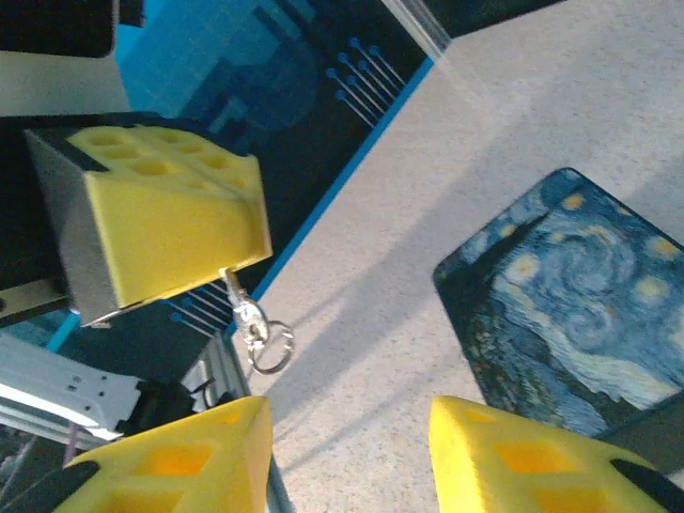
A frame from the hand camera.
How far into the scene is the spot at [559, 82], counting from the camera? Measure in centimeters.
Looks like 48.1 centimeters.

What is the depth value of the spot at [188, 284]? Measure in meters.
The depth is 0.106 meters.

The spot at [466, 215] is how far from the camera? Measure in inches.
Estimated at 18.5 inches.

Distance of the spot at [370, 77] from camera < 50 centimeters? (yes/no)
No

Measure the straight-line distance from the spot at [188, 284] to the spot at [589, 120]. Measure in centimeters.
roughly 44.1 centimeters

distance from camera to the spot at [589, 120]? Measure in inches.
About 16.2 inches from the camera.

